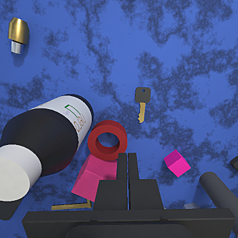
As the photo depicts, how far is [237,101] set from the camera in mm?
193

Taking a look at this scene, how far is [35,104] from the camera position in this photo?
7.92 inches

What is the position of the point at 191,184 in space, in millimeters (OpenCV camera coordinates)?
(120, 108, 238)

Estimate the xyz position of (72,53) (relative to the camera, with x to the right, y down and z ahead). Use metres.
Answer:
(-0.055, -0.078, 0.180)

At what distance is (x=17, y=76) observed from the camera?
0.190 meters

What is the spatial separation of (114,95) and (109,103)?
0.013 metres

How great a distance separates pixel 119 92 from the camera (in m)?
0.193

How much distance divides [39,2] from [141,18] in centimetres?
11.1

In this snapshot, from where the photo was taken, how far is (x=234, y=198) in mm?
180

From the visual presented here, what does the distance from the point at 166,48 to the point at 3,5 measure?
0.186 metres

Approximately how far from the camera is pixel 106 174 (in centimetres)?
18.5

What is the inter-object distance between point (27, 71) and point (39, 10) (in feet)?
0.222

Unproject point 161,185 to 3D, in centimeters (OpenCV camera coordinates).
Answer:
(7.0, 10.9, 24.0)

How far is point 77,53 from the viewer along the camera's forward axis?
0.180m

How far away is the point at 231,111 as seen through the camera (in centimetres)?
19.8

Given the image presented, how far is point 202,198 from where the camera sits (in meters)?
0.247

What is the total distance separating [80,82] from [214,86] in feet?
0.572
